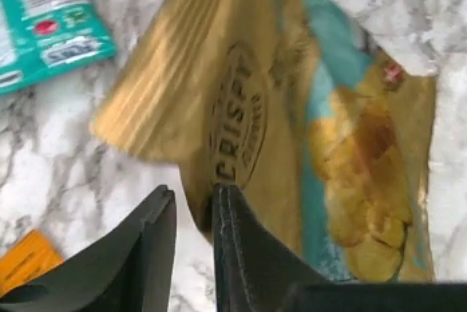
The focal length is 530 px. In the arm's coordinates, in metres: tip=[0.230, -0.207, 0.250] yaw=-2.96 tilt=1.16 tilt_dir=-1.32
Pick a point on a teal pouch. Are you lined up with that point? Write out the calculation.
Teal pouch: pixel (22, 24)
Going straight down, the gripper lands at: (258, 247)
Offset right in the picture: about -0.173 m
Offset up in the picture: about 0.168 m
Picture right, in the arm's axes = (cos(yaw), sin(yaw)) = (cos(-2.96), sin(-2.96)) = (-0.984, -0.181)
Picture up, in the arm's axes = (-sin(yaw), cos(yaw)) = (0.181, -0.984)
Move = offset right * picture right + offset up * picture up = -0.173 * (-0.984, -0.181) + 0.168 * (0.181, -0.984) = (0.201, -0.134) m
Target = tip + move = (0.230, -0.207) + (0.201, -0.134) = (0.431, -0.341) m
Length of the move = sqrt(0.201^2 + (-0.134)^2) = 0.242 m
Lined up (within 0.02 m)? 0.242 >= 0.02, so no
